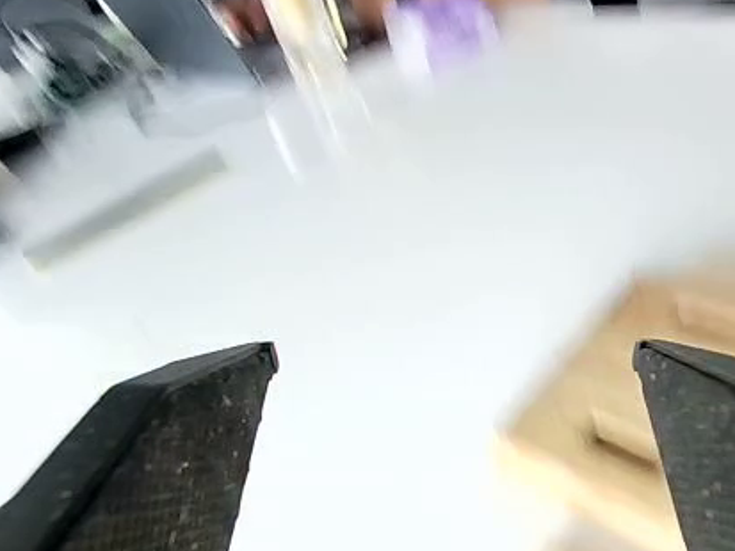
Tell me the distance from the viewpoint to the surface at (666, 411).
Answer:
That's 8.1 centimeters.
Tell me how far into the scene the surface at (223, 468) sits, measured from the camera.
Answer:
It's roughly 8.2 centimeters from the lens.
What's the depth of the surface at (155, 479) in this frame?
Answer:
It's roughly 6.6 centimeters from the lens.
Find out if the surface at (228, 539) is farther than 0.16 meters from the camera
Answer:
no
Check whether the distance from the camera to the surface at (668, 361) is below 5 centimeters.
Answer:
no
